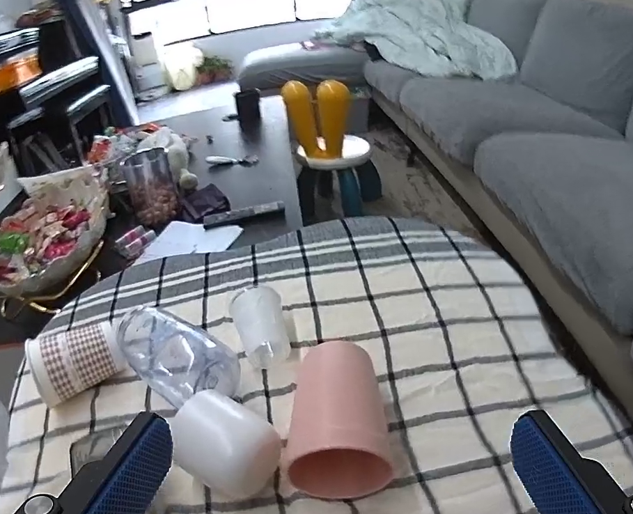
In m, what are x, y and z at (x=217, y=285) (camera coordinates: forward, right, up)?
(0.500, -0.117, -0.032)

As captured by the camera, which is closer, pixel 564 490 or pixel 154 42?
pixel 564 490

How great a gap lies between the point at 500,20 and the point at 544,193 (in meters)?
1.61

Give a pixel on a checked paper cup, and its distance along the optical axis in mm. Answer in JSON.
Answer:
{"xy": [74, 359], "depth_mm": 352}

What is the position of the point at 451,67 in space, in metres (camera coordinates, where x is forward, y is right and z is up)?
(1.724, 0.588, 0.862)

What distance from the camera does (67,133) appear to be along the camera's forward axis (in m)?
2.27

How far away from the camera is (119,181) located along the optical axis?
901 mm

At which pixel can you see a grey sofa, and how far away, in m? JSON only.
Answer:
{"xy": [613, 150], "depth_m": 0.971}

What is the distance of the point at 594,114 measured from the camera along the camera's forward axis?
1.26m

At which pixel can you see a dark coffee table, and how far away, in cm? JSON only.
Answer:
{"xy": [258, 150], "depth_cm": 113.9}

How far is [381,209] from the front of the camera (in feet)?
5.24

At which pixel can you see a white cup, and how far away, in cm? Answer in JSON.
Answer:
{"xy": [227, 443], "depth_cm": 26.4}

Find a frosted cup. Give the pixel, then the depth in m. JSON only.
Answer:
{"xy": [258, 324], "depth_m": 0.383}

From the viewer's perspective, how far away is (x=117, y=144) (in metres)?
1.11

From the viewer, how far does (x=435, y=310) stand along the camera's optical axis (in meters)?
0.43

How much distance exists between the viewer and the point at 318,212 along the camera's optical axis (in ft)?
5.29

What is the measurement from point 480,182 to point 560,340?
0.49 m

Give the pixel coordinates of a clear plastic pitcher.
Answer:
[182, 352]

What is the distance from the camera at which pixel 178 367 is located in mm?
323

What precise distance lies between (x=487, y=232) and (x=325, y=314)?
112.1cm

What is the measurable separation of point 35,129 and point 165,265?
227.8 centimetres

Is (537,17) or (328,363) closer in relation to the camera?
(328,363)

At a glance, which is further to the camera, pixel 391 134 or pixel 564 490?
pixel 391 134
